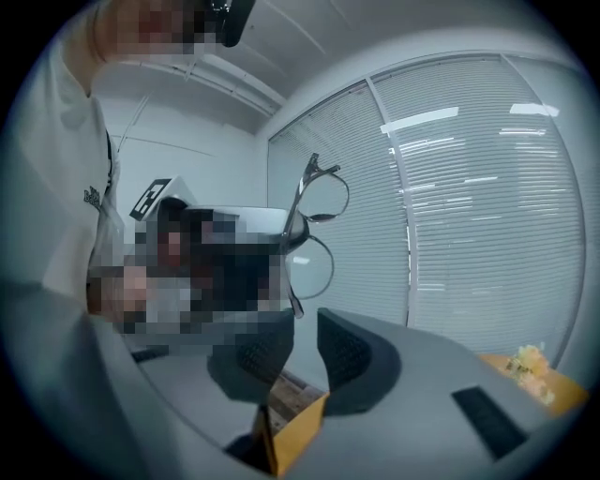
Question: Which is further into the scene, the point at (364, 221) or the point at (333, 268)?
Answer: the point at (333, 268)

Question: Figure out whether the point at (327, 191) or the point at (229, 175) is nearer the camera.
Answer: the point at (327, 191)

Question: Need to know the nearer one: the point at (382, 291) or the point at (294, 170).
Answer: the point at (382, 291)

